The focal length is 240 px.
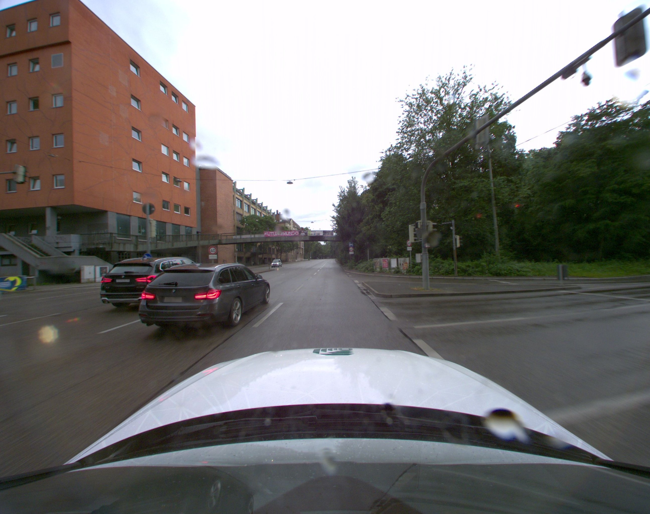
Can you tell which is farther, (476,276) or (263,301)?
(476,276)

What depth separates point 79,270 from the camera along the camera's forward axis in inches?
839

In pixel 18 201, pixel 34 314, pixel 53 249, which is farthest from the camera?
pixel 18 201

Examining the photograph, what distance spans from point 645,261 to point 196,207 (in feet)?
199

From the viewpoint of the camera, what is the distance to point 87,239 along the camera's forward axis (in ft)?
87.9

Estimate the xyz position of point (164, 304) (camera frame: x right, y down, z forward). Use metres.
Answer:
(-2.86, 0.83, 4.21)

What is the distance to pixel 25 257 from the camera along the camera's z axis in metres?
20.8

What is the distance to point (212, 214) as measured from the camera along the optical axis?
4534 cm

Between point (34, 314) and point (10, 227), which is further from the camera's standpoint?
point (10, 227)

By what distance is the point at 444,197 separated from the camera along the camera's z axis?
22.5m

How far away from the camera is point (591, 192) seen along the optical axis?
79.6 ft

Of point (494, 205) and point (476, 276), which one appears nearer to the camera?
point (476, 276)

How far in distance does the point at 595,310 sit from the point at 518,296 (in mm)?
2497

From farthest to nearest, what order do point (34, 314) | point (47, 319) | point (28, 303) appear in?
point (28, 303), point (34, 314), point (47, 319)

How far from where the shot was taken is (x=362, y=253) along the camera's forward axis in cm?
3054

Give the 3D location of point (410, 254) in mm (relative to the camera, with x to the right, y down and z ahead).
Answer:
(8650, -129, 25912)

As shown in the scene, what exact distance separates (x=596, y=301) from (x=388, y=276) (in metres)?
13.1

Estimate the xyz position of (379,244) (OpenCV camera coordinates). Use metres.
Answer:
(6.06, -1.38, 29.36)

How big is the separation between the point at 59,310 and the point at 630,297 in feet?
65.2

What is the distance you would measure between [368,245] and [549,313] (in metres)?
21.2

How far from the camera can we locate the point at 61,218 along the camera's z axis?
24.8 metres

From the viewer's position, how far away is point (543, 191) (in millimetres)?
27724

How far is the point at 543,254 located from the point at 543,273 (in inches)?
638
